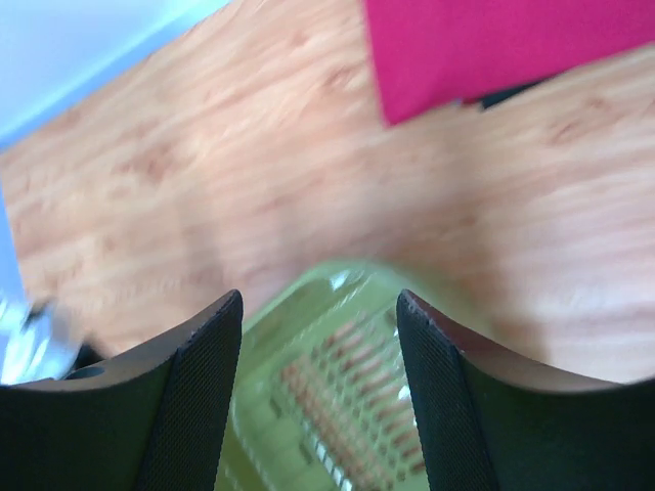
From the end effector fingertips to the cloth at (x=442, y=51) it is 27.0 cm.
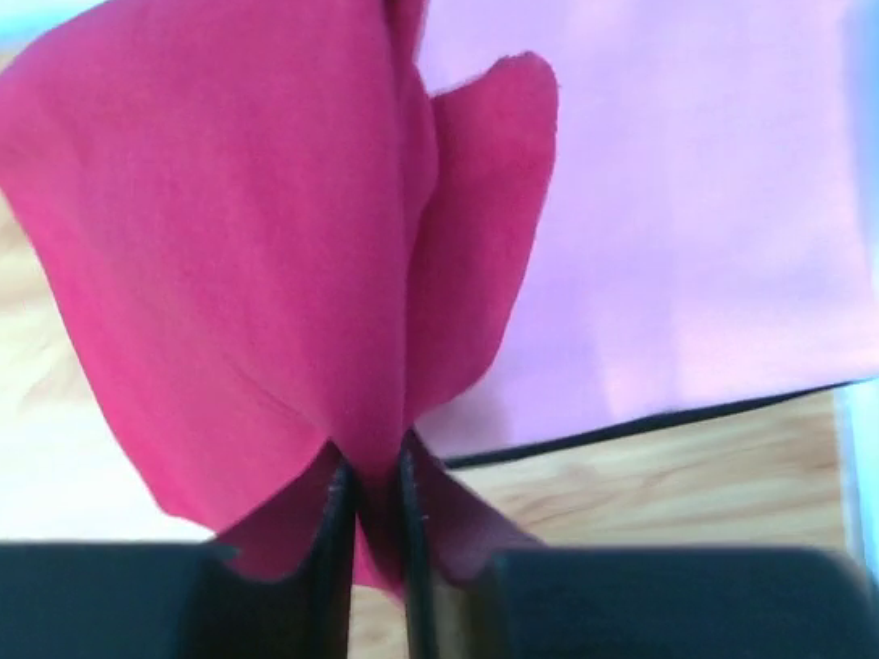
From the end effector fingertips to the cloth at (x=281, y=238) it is 5.1 cm.
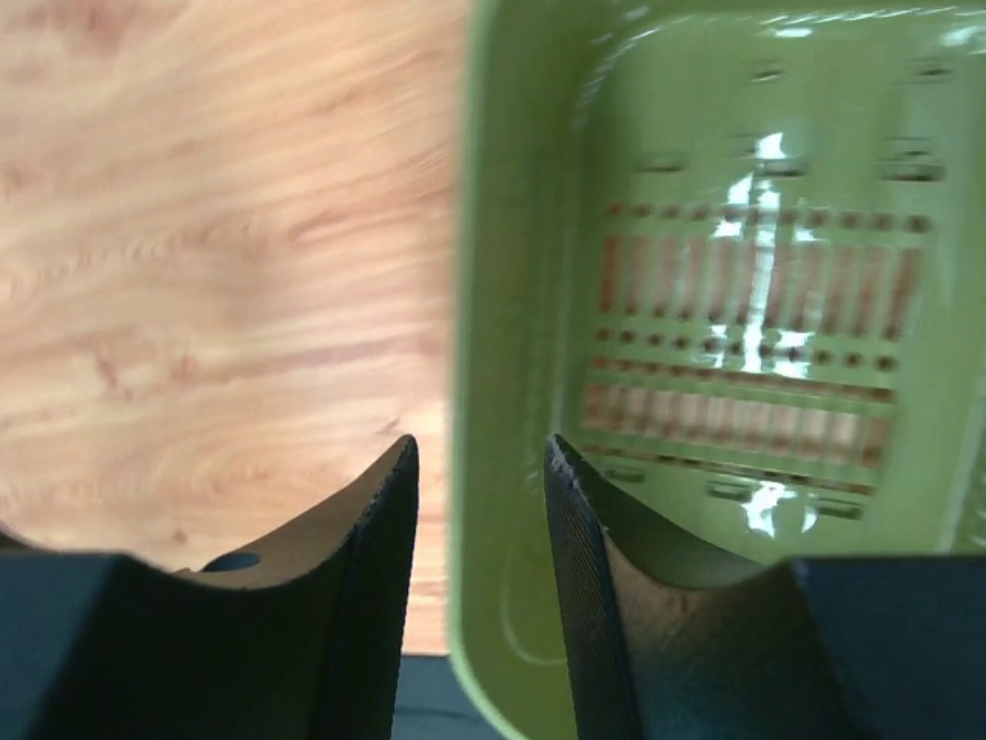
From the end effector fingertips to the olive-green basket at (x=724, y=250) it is 25.8 cm.
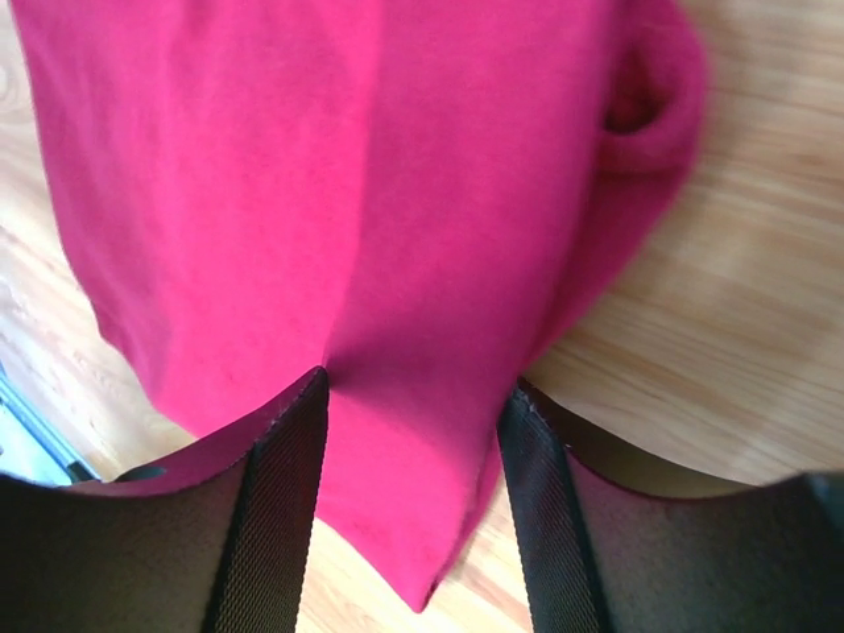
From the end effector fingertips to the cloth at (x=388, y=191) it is 5.6 cm.
